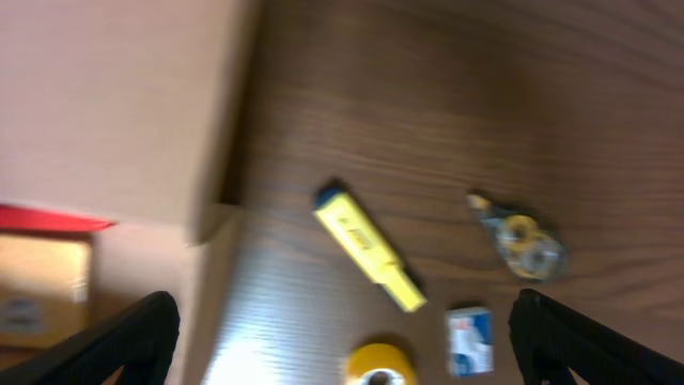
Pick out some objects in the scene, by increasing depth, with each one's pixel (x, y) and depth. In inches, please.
- cardboard box: [123, 112]; 6.3 in
- red object: [61, 222]; 9.1 in
- brown box: [44, 279]; 9.5 in
- yellow highlighter: [338, 211]; 10.0 in
- yellow tape roll: [519, 231]; 10.7 in
- yellow tape roll: [369, 362]; 10.7 in
- blue and white packet: [469, 329]; 10.9 in

